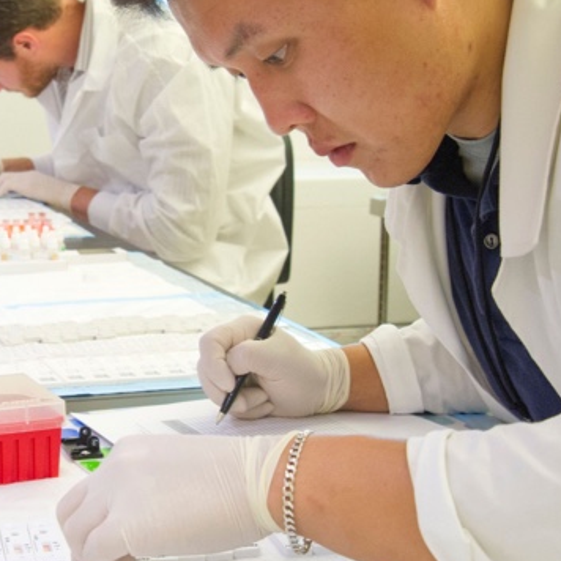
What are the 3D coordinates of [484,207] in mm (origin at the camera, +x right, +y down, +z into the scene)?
(217, -79, 1378)

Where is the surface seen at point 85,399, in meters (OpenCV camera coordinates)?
(-0.25, 0.16, 1.66)

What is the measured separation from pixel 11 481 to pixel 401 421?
20.1 inches

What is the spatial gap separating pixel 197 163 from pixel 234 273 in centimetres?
36

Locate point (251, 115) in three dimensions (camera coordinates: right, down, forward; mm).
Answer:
(-78, -437, 3370)

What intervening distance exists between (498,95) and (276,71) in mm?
261

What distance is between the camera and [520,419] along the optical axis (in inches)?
62.0

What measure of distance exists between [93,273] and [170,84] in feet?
2.67

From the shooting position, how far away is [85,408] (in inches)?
63.8

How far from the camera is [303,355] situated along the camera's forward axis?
156 centimetres

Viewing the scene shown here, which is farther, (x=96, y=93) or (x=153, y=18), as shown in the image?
(x=96, y=93)

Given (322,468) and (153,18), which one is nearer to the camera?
(322,468)

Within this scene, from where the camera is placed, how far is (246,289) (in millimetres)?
3406

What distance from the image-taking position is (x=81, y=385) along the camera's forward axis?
171 cm

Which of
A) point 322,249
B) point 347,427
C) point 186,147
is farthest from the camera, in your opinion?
point 322,249

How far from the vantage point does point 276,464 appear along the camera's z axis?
1075 mm

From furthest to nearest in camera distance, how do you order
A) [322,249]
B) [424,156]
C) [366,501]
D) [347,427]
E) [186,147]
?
[322,249]
[186,147]
[347,427]
[424,156]
[366,501]

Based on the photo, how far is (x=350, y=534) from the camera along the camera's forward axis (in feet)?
3.38

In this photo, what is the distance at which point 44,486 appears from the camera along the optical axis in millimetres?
1305

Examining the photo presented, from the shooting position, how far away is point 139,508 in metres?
1.04

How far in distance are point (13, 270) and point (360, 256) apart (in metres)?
2.80

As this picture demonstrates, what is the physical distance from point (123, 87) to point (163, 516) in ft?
7.63
